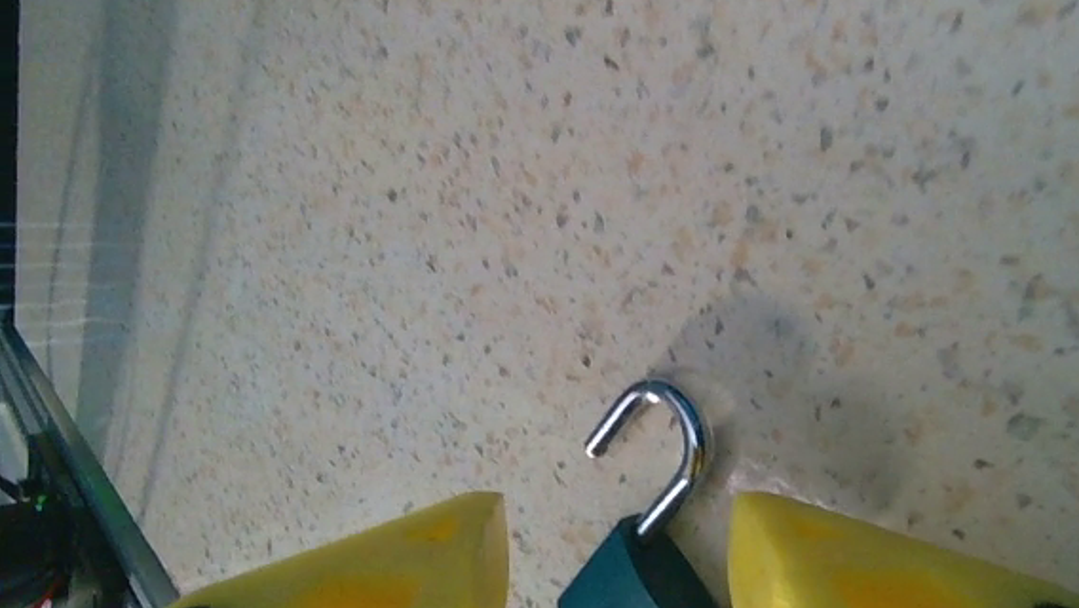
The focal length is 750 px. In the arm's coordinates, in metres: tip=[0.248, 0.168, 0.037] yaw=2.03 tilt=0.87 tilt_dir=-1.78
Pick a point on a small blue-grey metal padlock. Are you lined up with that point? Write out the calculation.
Small blue-grey metal padlock: pixel (641, 603)
Spot straight below the gripper: (748, 480)
Offset right in the image ≈ -0.014 m
Offset up in the image ≈ -0.019 m
Image right, in the arm's axes = (cos(yaw), sin(yaw)) = (cos(2.03), sin(2.03)) = (-0.443, 0.896)
Image up, in the arm's axes = (-sin(yaw), cos(yaw)) = (-0.896, -0.443)
Move = offset right × image right + offset up × image up = -0.014 × (-0.443, 0.896) + (-0.019) × (-0.896, -0.443) = (0.023, -0.004) m
New position = tip + move = (0.248, 0.168) + (0.023, -0.004) = (0.271, 0.164) m
Length of the move = √(0.023² + (-0.004)²) = 0.023 m
Lined up (within 0.02 m)? 0.023 ≥ 0.02, so no
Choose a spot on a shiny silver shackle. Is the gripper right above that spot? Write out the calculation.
Shiny silver shackle: pixel (665, 426)
Spot straight below the gripper: (748, 480)
Offset right in the image ≈ -0.017 m
Offset up in the image ≈ 0.007 m
Image right, in the arm's axes = (cos(yaw), sin(yaw)) = (cos(2.03), sin(2.03)) = (-0.443, 0.896)
Image up, in the arm's axes = (-sin(yaw), cos(yaw)) = (-0.896, -0.443)
Move = offset right × image right + offset up × image up = -0.017 × (-0.443, 0.896) + 0.007 × (-0.896, -0.443) = (0.001, -0.018) m
New position = tip + move = (0.248, 0.168) + (0.001, -0.018) = (0.249, 0.150) m
Length of the move = √(0.001² + (-0.018)²) = 0.018 m
Lined up (within 0.02 m)? 0.018 < 0.02, so yes
